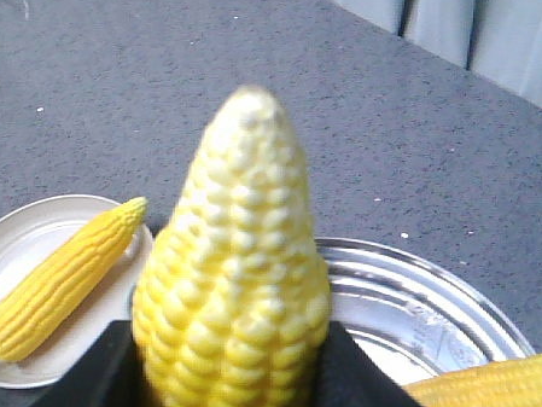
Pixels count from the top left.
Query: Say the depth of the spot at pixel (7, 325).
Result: Around 46.6 cm
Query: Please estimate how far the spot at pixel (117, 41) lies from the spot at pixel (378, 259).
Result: Around 54.9 cm
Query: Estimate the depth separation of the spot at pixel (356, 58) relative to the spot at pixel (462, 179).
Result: Around 13.1 cm
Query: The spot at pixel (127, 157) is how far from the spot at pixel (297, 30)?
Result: Around 27.2 cm
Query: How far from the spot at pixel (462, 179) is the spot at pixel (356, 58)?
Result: Around 21.0 cm
